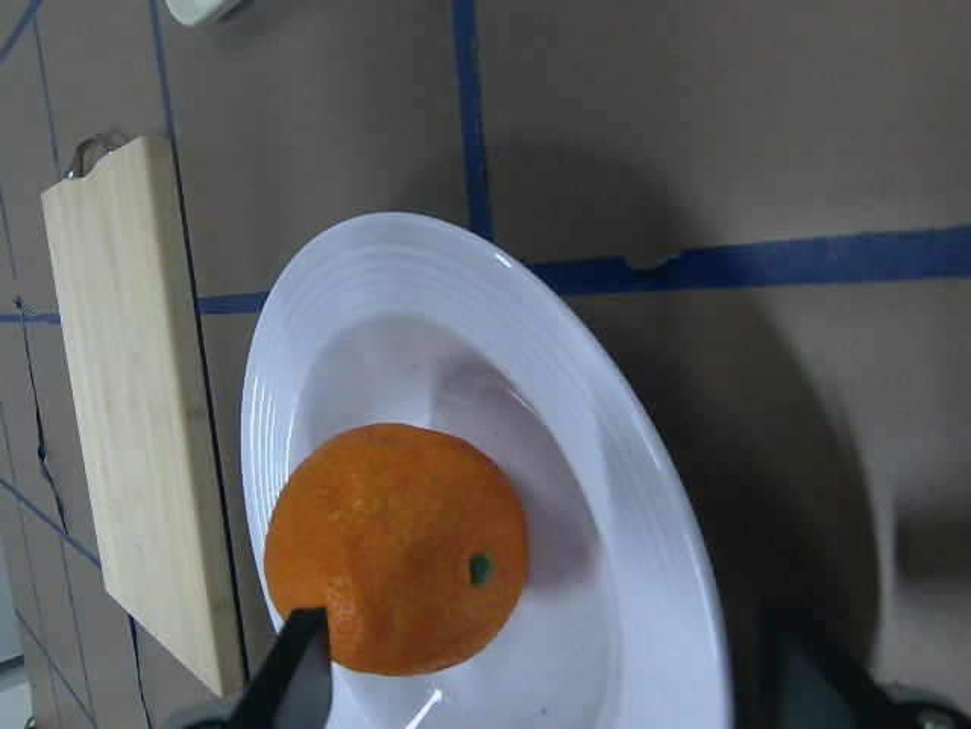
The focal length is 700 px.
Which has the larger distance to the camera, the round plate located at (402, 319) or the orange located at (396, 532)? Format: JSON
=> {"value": "round plate"}
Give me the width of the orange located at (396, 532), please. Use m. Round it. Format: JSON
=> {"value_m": 0.08}
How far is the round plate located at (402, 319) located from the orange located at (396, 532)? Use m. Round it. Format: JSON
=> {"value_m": 0.07}
